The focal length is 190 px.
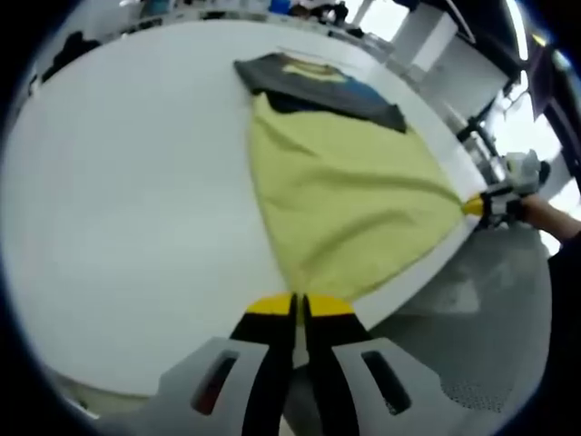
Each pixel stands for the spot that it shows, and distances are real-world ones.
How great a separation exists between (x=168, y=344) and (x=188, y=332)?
18 mm

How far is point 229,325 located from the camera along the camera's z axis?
0.328 feet

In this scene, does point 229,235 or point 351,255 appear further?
point 351,255

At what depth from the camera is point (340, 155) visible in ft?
0.64

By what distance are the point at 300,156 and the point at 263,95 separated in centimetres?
9.9

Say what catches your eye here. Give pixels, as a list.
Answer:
- white table (128,209)

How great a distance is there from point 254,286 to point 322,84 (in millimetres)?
331

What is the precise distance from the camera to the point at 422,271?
17.2 cm

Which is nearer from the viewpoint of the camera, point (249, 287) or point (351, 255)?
point (249, 287)

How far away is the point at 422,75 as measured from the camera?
235.7 centimetres

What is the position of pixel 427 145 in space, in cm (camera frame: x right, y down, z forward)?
(27.1, -14.2, 32.1)

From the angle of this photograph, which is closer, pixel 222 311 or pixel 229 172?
pixel 222 311

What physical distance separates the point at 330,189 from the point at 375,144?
0.412ft

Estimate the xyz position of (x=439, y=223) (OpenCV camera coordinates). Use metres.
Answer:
(0.202, 0.014, 0.220)

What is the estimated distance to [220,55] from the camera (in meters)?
0.26

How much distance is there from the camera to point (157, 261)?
10.1cm

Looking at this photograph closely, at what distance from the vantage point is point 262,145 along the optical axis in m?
0.17

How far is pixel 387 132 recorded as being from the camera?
27.8 centimetres
